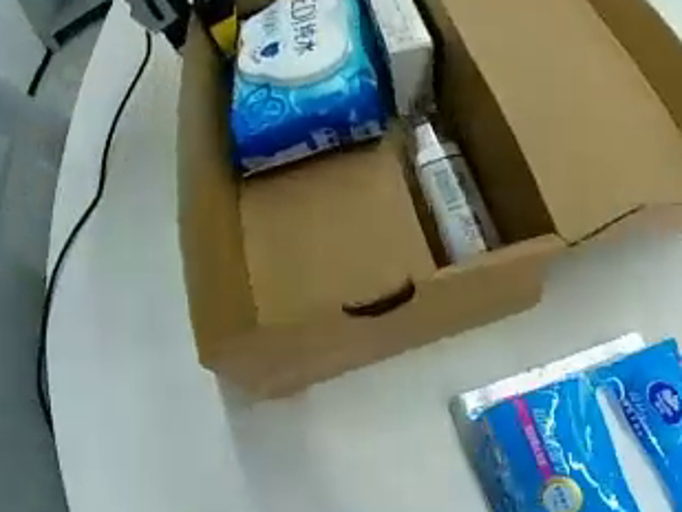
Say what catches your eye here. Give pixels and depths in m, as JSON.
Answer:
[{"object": "shoe box", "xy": [440, 274], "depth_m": 0.163}, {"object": "blue tissue pack", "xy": [599, 488], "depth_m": 0.142}]

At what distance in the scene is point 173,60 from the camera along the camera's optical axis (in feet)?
1.32

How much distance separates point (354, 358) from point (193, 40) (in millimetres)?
227

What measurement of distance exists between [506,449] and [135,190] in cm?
31.5

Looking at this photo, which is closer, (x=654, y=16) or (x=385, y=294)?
(x=385, y=294)

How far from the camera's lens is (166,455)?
25.0 centimetres

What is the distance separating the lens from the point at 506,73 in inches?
8.37

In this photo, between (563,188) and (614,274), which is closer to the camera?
(563,188)

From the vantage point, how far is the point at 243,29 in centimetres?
30.6

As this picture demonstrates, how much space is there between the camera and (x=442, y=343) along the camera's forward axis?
0.798ft

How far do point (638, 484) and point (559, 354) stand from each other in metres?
0.10

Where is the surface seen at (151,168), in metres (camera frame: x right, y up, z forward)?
(-0.155, 0.071, 0.344)

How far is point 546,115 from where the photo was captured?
0.20 m

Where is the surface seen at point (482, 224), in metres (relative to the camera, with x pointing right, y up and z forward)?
(0.073, 0.017, 0.236)

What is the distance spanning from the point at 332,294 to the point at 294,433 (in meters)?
0.08

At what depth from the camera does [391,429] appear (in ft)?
0.75

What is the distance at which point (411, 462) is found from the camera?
22.1 centimetres

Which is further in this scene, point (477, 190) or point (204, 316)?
point (477, 190)
